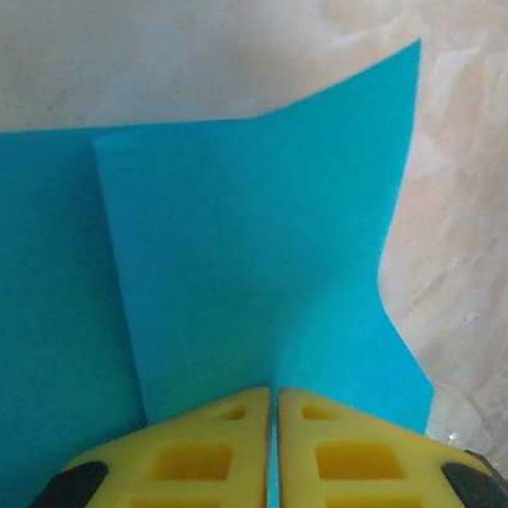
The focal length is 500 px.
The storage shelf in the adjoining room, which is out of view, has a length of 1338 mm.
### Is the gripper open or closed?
Closed, or very nearly so

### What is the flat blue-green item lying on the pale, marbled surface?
It is a thin sheet of material that resembles paper or cloth.

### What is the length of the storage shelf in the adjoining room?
The storage shelf in the adjoining room is 1338 mm long.

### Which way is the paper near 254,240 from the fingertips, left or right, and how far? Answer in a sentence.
The horizontal offset in the image from the tool tip to the paper near 254,240 is 0.003 m left.

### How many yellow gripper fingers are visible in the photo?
Two fingers

